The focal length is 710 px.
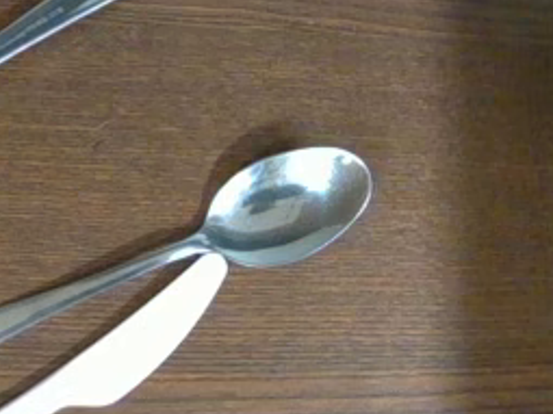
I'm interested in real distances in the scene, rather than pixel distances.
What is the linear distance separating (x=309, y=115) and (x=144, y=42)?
0.074 m

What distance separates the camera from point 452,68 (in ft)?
1.026

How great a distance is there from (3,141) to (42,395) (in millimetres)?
101

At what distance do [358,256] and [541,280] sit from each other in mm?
76

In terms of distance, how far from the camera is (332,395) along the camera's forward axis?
0.281m

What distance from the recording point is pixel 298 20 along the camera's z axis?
0.301 meters

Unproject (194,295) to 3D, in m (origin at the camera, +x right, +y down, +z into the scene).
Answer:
(-0.032, 0.034, 0.272)

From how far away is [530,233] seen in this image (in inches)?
12.17

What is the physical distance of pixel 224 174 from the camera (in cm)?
28.5

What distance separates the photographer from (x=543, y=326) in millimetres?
304

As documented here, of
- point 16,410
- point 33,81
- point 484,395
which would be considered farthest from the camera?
point 484,395

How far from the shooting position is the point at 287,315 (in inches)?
11.09

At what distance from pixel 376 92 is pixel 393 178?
37 millimetres

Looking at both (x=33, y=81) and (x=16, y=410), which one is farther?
(x=33, y=81)

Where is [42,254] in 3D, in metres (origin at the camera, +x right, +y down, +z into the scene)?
(-0.091, 0.018, 0.264)

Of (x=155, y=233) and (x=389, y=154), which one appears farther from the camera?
(x=389, y=154)

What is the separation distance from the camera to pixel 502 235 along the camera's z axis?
12.06 inches

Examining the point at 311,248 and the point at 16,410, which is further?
the point at 311,248

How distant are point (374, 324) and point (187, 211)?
0.086m

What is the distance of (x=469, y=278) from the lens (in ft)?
0.986

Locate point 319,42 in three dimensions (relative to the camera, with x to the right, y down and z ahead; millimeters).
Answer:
(17, -68, 302)

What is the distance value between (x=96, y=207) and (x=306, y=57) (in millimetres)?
106

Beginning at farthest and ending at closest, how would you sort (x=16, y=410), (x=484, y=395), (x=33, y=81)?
(x=484, y=395)
(x=33, y=81)
(x=16, y=410)
